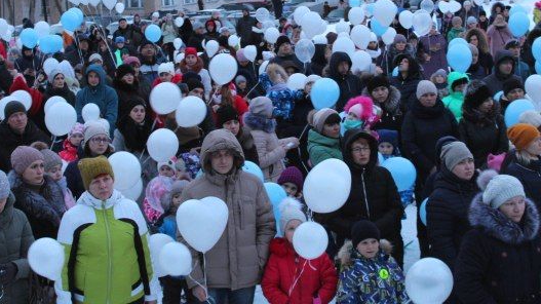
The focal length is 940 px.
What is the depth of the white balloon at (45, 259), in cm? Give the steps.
Opposite edges: (49, 237), (49, 280)
Physical span ~ 23.0 cm
Apparent span = 280 - 237 = 43 px
Distance = focal length * physical span / apparent span = 940 * 23.0 / 43 = 502.8 cm
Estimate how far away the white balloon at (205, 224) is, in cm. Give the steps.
Opposite edges: (204, 197), (204, 253)
Physical span ~ 30.8 cm
Apparent span = 253 - 197 = 56 px
Distance = focal length * physical span / apparent span = 940 * 30.8 / 56 = 517.0 cm
